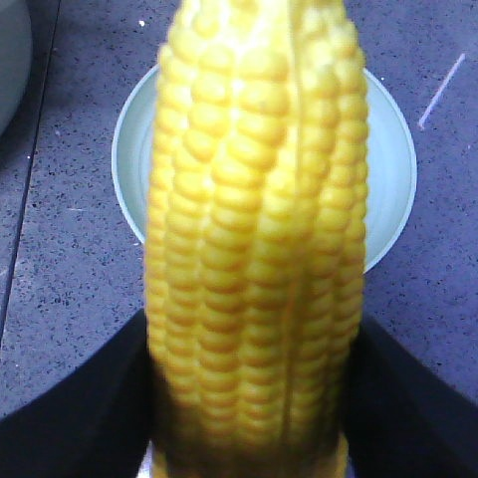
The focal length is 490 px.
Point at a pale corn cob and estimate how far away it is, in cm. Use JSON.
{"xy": [256, 251], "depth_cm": 8.4}
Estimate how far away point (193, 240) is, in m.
0.085
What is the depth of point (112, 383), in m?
0.081
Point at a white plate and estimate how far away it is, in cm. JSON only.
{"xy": [390, 146], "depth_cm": 34.0}
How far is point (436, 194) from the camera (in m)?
0.348
